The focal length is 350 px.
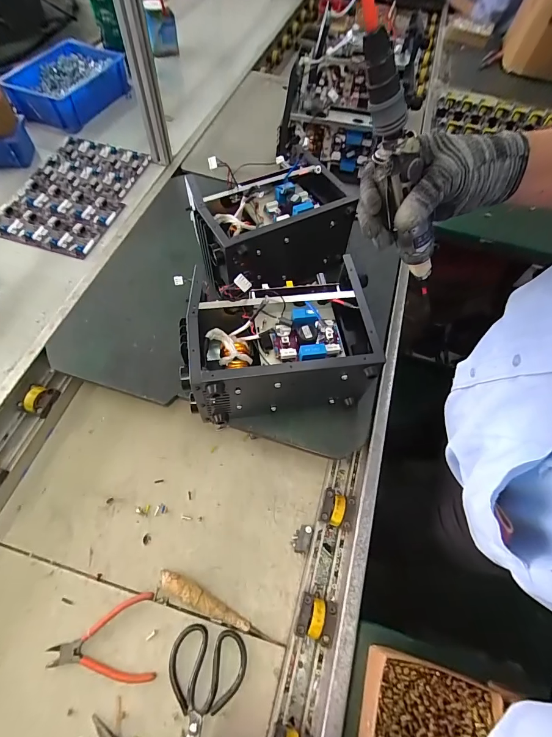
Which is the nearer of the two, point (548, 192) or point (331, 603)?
point (548, 192)

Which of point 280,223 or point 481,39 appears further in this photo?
point 481,39

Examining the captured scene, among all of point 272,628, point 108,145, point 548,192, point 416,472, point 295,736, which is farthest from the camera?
point 416,472

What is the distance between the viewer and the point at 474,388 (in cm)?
39.0

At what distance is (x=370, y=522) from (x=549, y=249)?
0.88 meters

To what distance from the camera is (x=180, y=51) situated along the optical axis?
4.238 feet

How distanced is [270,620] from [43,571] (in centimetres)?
35.6

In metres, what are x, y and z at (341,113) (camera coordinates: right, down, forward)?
(0.155, -0.602, 0.825)

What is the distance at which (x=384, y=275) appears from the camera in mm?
761

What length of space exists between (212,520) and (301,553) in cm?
15.7

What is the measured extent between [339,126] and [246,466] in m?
0.81

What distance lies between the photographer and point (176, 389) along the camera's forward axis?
0.60 m

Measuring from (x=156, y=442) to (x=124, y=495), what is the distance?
102 mm

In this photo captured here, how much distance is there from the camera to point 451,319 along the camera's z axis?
57.97 inches

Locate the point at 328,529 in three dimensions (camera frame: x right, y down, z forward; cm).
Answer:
(8.5, 26.3, 57.1)

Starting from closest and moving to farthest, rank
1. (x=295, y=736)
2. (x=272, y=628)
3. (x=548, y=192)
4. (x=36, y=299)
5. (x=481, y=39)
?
(x=548, y=192), (x=295, y=736), (x=272, y=628), (x=36, y=299), (x=481, y=39)

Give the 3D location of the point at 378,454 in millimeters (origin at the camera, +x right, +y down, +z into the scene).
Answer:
(169, 141, 573)

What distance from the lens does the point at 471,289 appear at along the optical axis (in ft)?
4.52

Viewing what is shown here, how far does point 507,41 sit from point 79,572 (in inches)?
87.39

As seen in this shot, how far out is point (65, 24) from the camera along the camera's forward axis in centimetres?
119.9

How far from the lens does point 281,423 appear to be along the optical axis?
0.58 metres

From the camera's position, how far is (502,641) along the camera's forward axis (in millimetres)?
973

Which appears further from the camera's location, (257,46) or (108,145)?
(257,46)
